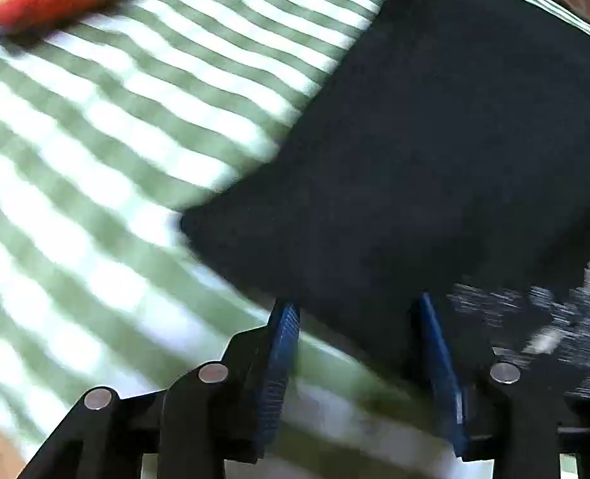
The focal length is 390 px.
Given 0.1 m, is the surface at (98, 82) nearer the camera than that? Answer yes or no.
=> no
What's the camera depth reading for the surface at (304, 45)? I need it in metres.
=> 0.223
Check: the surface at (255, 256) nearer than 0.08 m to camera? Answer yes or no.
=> no
